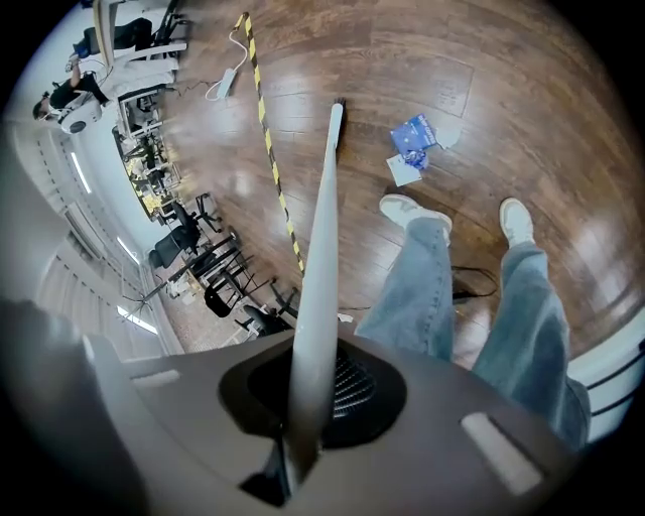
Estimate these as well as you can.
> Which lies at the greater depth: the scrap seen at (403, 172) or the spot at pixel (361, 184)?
The spot at pixel (361, 184).
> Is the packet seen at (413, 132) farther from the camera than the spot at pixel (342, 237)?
Nope.
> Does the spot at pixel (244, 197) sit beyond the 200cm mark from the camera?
Nope.
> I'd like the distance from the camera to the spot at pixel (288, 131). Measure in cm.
58.0cm.
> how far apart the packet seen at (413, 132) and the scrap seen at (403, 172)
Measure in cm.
13.5cm.
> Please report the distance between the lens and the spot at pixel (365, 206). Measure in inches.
23.8in.
